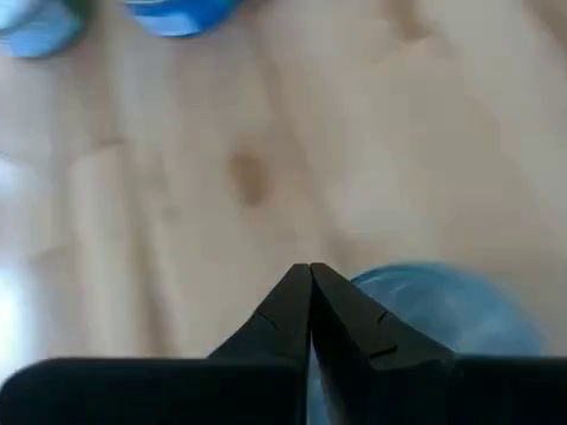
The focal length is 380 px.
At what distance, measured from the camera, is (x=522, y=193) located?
166mm

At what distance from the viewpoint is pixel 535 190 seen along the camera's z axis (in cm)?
16.5

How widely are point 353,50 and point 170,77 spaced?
11.1cm

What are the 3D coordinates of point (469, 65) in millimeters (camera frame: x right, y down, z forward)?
(90, -71, 186)

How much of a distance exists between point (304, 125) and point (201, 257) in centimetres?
8.8

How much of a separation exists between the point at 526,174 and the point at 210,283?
15.5cm

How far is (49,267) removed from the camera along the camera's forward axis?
0.733 ft

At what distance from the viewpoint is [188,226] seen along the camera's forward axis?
0.674ft

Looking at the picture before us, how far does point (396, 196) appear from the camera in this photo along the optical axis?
18.0 cm

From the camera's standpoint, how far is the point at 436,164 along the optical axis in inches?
7.04

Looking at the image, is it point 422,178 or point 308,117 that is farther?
point 308,117

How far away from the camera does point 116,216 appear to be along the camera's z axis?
0.219 m

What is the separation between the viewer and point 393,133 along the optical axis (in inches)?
7.39

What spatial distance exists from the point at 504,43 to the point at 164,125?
18.4 centimetres

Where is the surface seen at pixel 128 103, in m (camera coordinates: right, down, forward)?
(-0.097, -0.068, 0.238)

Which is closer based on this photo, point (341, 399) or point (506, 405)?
point (506, 405)

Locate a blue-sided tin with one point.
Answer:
(178, 14)
